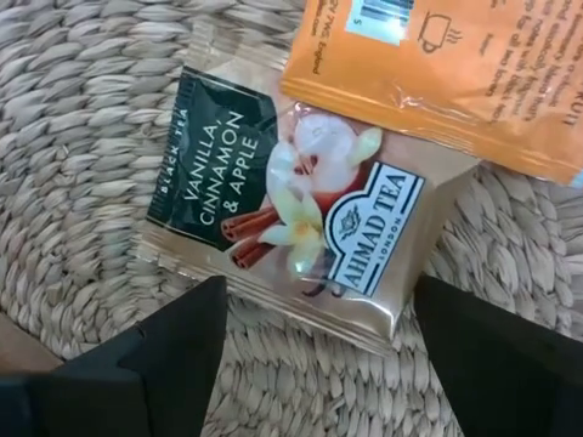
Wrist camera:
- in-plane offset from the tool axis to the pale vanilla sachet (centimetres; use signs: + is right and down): (-0.6, -2.5)
